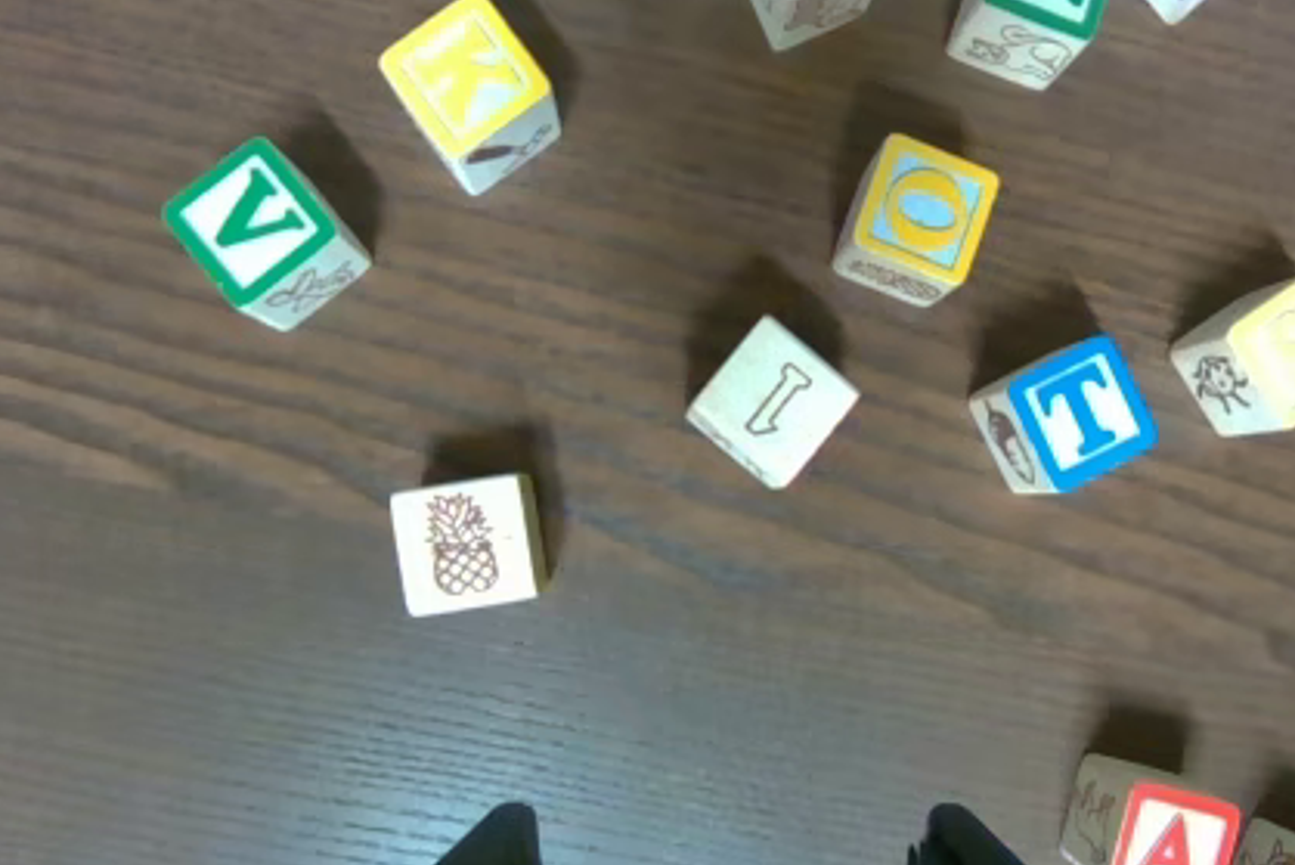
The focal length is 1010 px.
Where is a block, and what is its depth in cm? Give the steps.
Position in the image: (460, 69)
Edge pixels: (421, 131), (527, 56)
Apparent size = √((527 - 421)² + (131 - 56)²) = 130 px
True size ≈ 3.1 cm
Distance = focal length × true size / apparent size = 1010 × 3.1 / 130 = 24.1 cm
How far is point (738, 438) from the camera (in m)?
0.241
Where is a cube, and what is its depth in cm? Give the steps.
Position in the image: (255, 224)
Edge pixels: (215, 280), (318, 195)
Apparent size = √((318 - 215)² + (280 - 195)²) = 134 px
True size ≈ 3.1 cm
Distance = focal length × true size / apparent size = 1010 × 3.1 / 134 = 23.4 cm
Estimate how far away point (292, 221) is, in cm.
23.3
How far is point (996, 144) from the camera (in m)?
0.277
